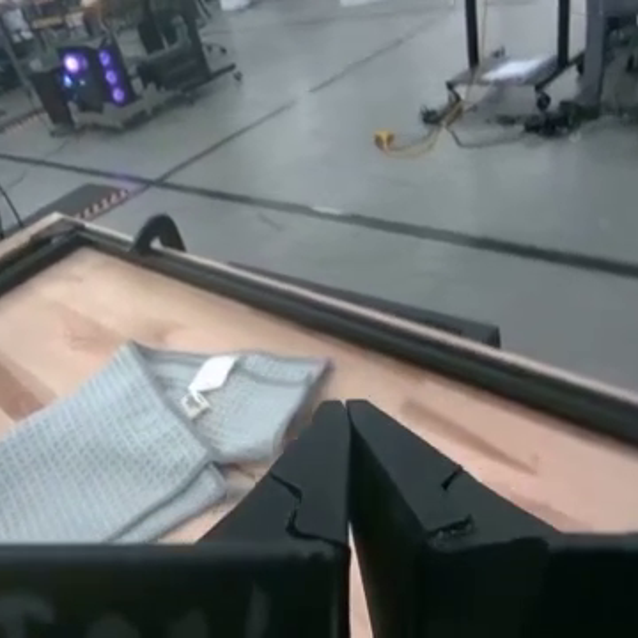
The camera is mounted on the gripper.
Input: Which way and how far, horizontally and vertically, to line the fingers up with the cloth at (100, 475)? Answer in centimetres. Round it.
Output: 15 cm to the left; 20 cm down
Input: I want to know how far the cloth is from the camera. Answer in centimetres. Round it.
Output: 43 cm
